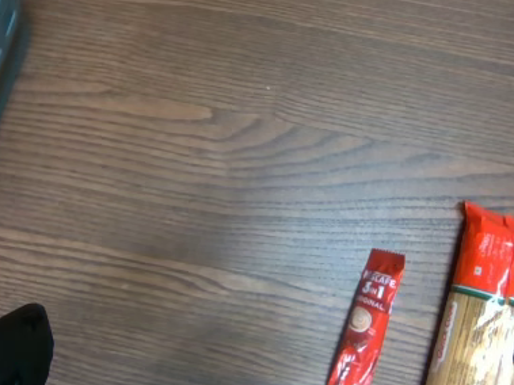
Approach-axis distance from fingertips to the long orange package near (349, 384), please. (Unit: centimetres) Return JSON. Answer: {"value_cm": 13.9}
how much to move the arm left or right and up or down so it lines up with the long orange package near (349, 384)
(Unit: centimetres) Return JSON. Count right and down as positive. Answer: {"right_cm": 5.0, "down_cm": 19.3}
